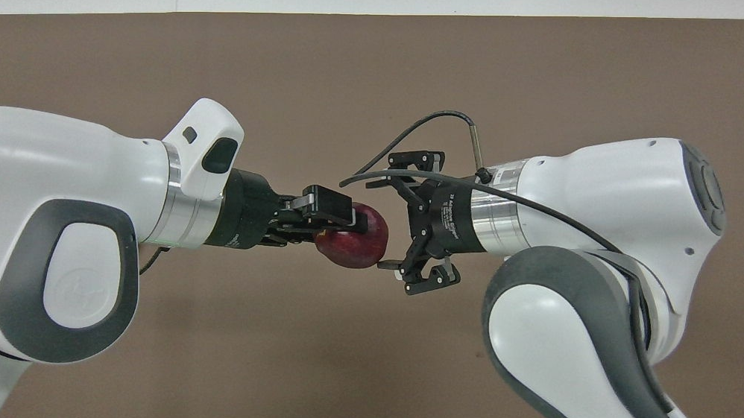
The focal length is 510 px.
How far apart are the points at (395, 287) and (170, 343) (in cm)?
38.2
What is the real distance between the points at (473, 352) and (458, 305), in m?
0.082
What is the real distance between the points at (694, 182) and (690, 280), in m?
0.073
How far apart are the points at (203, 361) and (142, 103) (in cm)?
46.0
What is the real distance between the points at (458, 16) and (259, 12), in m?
0.365
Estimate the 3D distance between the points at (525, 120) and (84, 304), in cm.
74.9
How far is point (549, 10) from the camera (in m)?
0.940
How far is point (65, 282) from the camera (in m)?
0.337
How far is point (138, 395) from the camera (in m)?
0.821
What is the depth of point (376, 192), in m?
0.885
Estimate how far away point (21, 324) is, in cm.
32.6
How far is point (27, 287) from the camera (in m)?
0.325
